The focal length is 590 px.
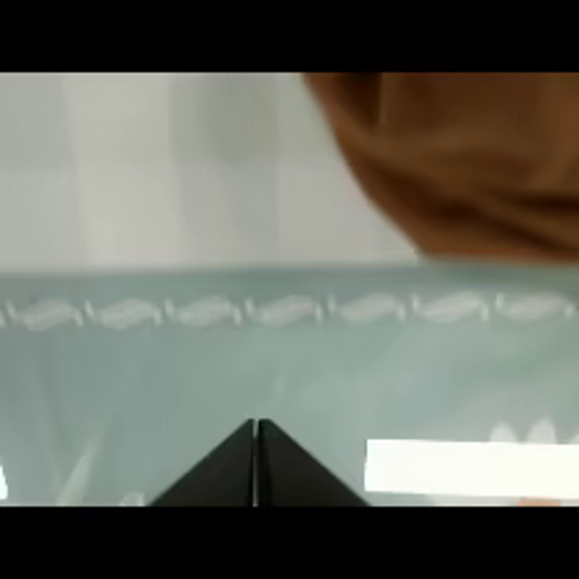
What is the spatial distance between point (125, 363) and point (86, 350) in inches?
0.78

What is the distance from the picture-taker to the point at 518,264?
268mm

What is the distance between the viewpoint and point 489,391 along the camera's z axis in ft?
0.958

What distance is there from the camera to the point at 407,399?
0.969ft

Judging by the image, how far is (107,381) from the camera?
297 mm

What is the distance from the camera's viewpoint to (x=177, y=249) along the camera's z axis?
0.879 feet

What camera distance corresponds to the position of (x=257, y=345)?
11.30 inches

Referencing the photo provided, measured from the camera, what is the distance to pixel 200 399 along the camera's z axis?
0.984 ft

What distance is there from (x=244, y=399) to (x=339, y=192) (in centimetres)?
11.3

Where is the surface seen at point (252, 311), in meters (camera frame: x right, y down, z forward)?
(0.000, -0.005, 0.280)

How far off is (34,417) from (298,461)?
19.6 centimetres

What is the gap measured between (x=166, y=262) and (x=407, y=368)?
126mm

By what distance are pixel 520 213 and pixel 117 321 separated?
0.188m

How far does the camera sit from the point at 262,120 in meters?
0.244

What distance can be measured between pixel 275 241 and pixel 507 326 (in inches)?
4.63

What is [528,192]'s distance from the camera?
0.824 feet

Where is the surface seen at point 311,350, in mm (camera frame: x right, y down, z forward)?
(29, 14, 287)

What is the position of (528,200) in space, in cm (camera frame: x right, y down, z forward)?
(11.8, -5.2, 25.3)
